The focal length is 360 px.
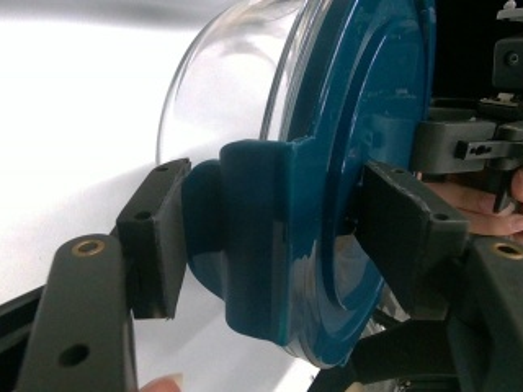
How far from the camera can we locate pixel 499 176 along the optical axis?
210mm

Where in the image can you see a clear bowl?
(226, 74)

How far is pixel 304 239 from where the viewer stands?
94 mm

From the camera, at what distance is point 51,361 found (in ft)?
0.158

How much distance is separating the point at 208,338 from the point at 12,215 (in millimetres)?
105

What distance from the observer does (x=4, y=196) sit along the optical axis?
136 millimetres

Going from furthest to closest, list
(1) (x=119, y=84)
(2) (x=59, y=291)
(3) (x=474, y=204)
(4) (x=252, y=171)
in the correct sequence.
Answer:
(3) (x=474, y=204)
(1) (x=119, y=84)
(4) (x=252, y=171)
(2) (x=59, y=291)

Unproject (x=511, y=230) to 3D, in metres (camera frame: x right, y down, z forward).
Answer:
(0.160, 0.022, 0.228)

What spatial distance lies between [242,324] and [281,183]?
4.1cm

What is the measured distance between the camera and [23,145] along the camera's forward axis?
14.8cm

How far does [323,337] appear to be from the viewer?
0.117m

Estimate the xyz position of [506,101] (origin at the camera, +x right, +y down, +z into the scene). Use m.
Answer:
(0.152, -0.058, 0.223)

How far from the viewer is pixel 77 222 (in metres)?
0.152

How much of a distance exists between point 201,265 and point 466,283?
0.067 m

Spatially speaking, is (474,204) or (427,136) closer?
(427,136)

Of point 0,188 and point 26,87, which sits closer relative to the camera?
point 0,188

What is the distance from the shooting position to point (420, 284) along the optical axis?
0.083 meters

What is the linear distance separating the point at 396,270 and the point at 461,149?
0.349ft
